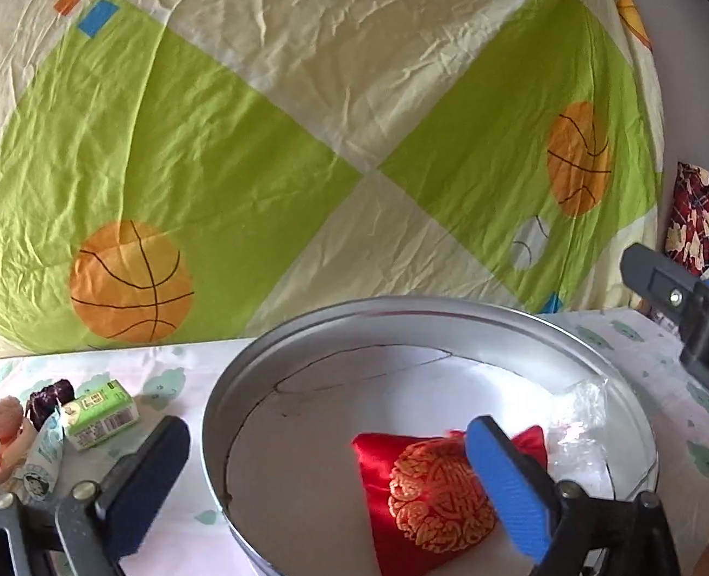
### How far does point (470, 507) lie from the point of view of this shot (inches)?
Roughly 5.0 inches.

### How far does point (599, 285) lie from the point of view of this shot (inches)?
Roughly 16.7 inches.

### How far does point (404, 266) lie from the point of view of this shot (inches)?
Roughly 14.4 inches.

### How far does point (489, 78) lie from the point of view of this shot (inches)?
Roughly 11.3 inches.

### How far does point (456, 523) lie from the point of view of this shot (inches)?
Roughly 4.8 inches.

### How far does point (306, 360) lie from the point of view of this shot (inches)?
Roughly 10.7 inches.

